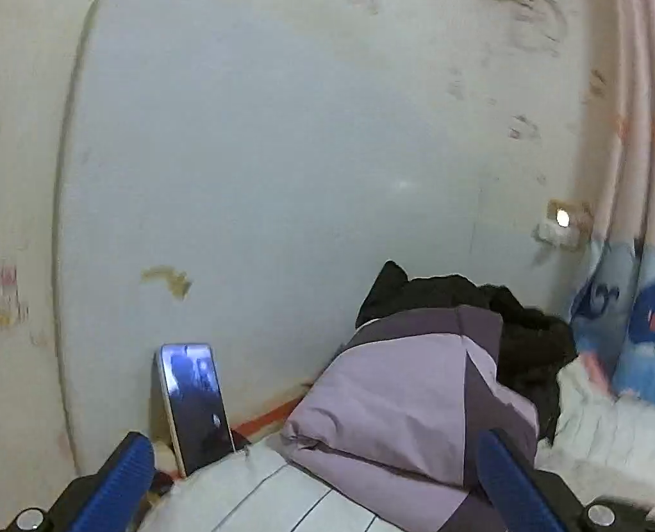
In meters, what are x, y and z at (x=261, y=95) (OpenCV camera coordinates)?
(-0.087, -0.238, 0.507)

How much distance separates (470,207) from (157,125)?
1.073 meters

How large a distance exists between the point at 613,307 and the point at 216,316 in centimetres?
112.9

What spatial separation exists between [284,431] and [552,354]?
65.3 cm

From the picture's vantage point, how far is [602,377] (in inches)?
37.89

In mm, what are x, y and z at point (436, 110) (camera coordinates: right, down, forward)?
(275, -404, 933)

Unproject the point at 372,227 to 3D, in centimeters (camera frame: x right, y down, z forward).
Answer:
(9.1, -7.8, 80.1)

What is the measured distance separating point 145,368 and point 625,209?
1.274 meters

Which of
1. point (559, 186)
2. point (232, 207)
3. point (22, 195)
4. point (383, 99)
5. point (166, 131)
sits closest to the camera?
point (22, 195)

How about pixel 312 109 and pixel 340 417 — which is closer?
pixel 340 417

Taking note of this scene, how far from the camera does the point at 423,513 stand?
33.0cm

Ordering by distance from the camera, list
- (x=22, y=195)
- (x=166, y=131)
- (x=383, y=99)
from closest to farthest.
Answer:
(x=22, y=195) < (x=166, y=131) < (x=383, y=99)

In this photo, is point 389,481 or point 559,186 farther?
point 559,186

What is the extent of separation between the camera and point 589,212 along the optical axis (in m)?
1.052

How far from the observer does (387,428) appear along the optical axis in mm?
371

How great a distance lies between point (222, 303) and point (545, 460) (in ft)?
2.346

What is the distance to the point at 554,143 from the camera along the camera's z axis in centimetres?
117.9

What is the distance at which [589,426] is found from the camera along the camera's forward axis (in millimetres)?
771

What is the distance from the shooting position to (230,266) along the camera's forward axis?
20.80 inches

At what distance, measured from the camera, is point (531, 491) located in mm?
74

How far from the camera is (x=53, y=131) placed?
0.302 meters

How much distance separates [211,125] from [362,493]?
452mm

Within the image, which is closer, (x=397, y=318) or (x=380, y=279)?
(x=397, y=318)
